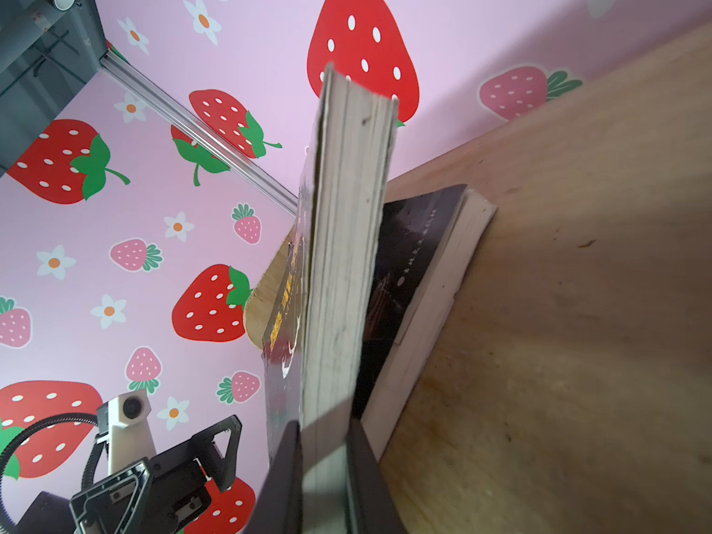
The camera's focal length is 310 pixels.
is the camera less than 20 cm away from point (62, 191)
A. Yes
B. No
Answer: B
what is distance of point (550, 111) to the camera
A. 10.7 cm
B. 4.4 cm
C. 16.8 cm
D. 6.9 cm
Answer: C
Check: point (494, 514) nearer than 20 cm to camera?
A. No
B. Yes
Answer: B
How far into the scene is point (343, 405), counting from the camera?
A. 15.3 cm
B. 8.0 cm
C. 4.2 cm
Answer: B
Distance of point (464, 519) from the lens?
A. 9.8 cm
B. 4.9 cm
Answer: A
Guess how far point (693, 397) is from the lens.
A. 16.2 cm
B. 7.6 cm
C. 3.5 cm
D. 1.7 cm
Answer: B
Looking at this photo, what's the depth of point (248, 317)?
A. 31.6 cm
B. 18.0 cm
Answer: A
How distant is point (494, 514) from point (62, 191)?
A. 19.2 cm
B. 39.7 cm
C. 82.0 cm
D. 169.4 cm
Answer: C
